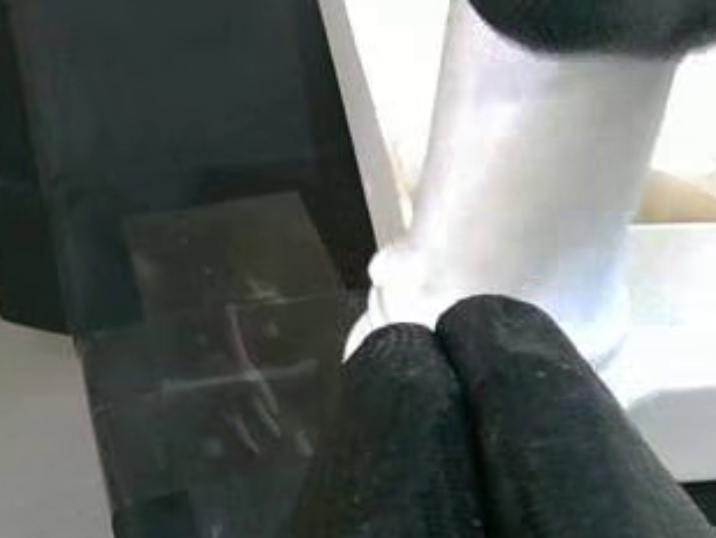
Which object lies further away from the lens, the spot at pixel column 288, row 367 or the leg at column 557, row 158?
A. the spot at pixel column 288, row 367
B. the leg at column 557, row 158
A. the spot at pixel column 288, row 367
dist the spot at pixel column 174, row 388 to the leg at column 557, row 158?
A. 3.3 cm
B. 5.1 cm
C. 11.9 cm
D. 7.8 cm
C. 11.9 cm
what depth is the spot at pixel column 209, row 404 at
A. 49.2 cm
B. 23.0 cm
B. 23.0 cm
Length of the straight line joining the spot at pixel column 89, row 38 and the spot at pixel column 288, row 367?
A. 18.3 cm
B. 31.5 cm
A. 18.3 cm
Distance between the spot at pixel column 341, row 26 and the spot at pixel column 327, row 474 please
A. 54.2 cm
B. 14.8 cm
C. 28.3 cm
C. 28.3 cm
